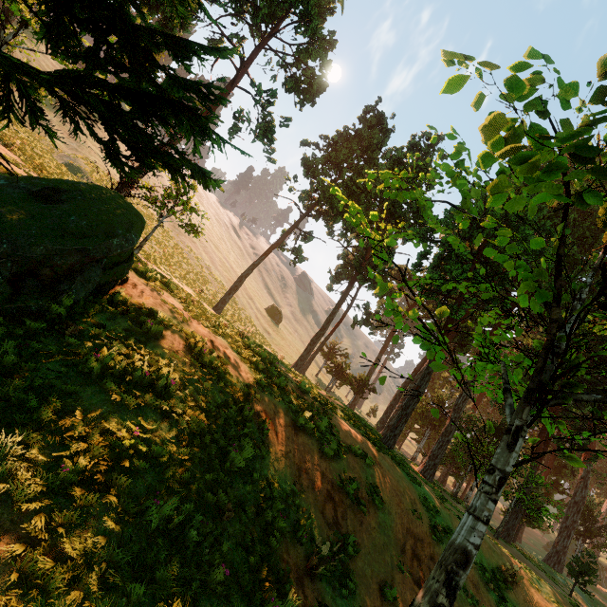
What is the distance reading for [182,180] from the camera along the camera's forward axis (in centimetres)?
581

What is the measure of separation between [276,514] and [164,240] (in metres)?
29.2

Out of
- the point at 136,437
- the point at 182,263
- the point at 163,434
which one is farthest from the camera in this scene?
the point at 182,263

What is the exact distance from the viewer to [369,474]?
11.6m

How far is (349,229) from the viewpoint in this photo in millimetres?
28156

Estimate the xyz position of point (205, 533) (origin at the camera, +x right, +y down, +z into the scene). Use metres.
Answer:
(-1.56, 3.66, 4.84)

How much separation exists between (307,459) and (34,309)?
8.14m

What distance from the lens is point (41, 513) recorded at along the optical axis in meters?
3.64

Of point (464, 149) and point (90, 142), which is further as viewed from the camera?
point (90, 142)

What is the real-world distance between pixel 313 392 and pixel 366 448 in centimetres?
368

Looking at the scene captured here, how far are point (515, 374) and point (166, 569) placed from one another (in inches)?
329

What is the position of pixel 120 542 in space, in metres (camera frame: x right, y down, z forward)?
(-2.32, 3.03, 3.85)

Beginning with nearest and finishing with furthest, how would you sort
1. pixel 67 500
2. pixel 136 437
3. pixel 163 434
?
pixel 67 500 < pixel 136 437 < pixel 163 434

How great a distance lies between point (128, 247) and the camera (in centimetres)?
760

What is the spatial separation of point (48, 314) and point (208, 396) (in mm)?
3824

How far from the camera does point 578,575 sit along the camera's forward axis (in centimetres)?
2238

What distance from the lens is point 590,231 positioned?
26406 millimetres

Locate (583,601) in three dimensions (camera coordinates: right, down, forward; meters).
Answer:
(23.37, 24.88, 25.31)

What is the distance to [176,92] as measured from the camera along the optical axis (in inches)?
217

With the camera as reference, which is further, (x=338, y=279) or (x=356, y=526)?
(x=338, y=279)

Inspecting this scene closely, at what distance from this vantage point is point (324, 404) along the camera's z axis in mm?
14719

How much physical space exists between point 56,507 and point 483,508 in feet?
19.3

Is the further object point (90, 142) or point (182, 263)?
point (90, 142)
